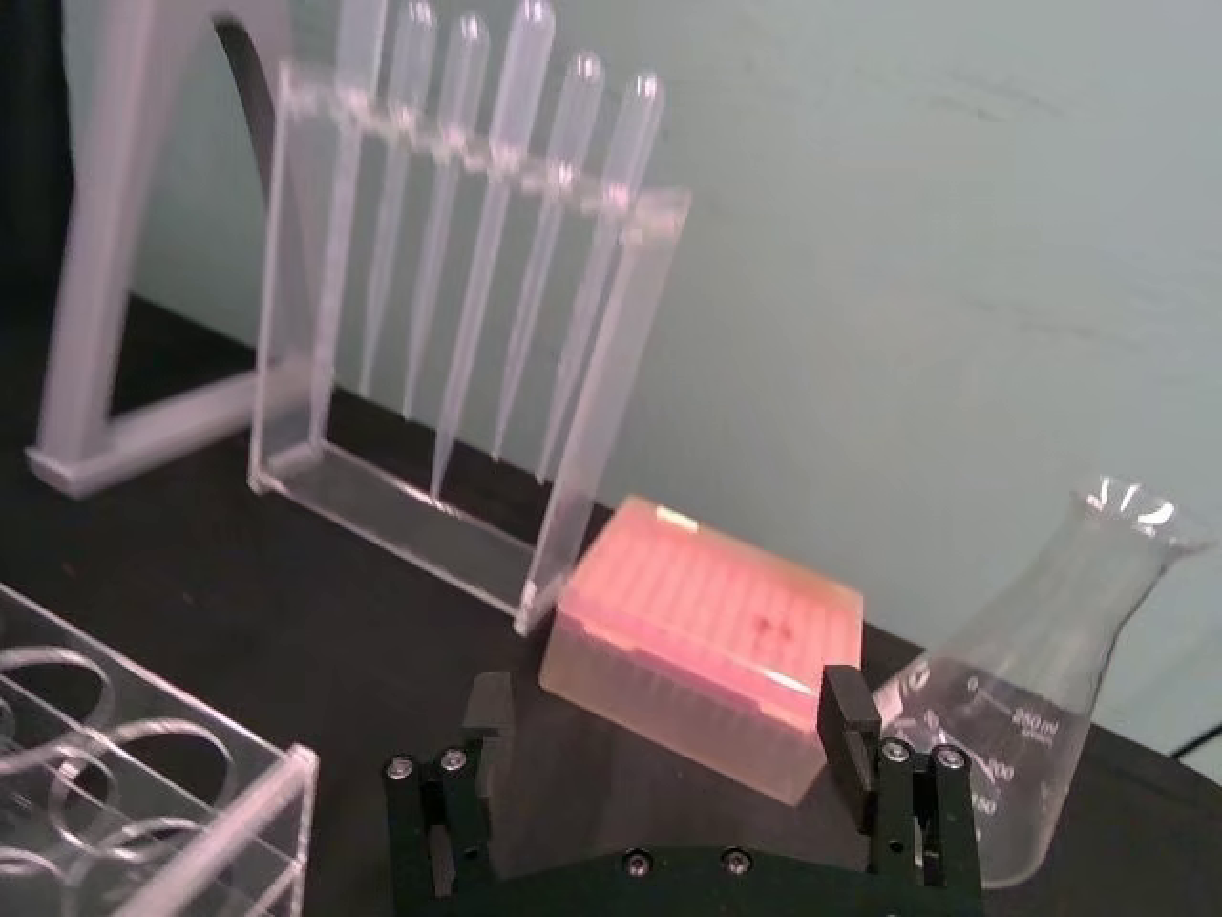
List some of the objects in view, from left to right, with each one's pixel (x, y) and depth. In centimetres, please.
1. white plastic stand: [81, 449], 31.6 cm
2. clear plastic pipette: [359, 44], 27.6 cm
3. clear plastic pipette: [415, 41], 26.8 cm
4. clear pipette stand: [438, 245], 30.0 cm
5. clear plastic pipette: [468, 46], 26.1 cm
6. clear plastic pipette: [533, 25], 25.3 cm
7. clear plastic pipette: [583, 85], 25.9 cm
8. clear plastic pipette: [634, 132], 25.8 cm
9. pink pipette tip box: [715, 648], 27.6 cm
10. glass Erlenmeyer flask: [1016, 686], 25.8 cm

